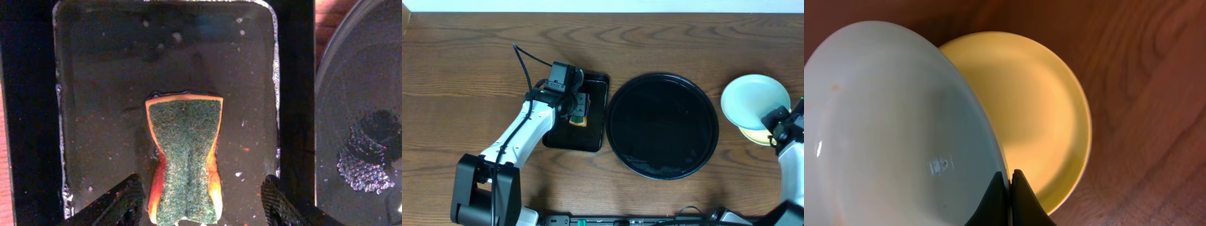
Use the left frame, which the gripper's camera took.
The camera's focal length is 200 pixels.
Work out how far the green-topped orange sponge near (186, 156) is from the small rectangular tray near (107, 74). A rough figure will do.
Straight line: 0.08 m.
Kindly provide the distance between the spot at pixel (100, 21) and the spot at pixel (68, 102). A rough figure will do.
I'd say 0.06 m.
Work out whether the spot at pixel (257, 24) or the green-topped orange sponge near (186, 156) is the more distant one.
I'd go with the spot at pixel (257, 24).
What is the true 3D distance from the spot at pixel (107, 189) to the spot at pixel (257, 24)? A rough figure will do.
Approximately 0.18 m.
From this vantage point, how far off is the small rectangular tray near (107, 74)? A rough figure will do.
The camera is 0.15 m from the small rectangular tray near (107, 74).
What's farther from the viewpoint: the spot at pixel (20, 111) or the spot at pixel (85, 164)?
The spot at pixel (85, 164) is deeper.
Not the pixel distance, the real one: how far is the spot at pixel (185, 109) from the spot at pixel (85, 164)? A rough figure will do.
About 0.09 m apart.
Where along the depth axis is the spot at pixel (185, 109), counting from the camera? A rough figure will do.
Approximately 0.13 m.
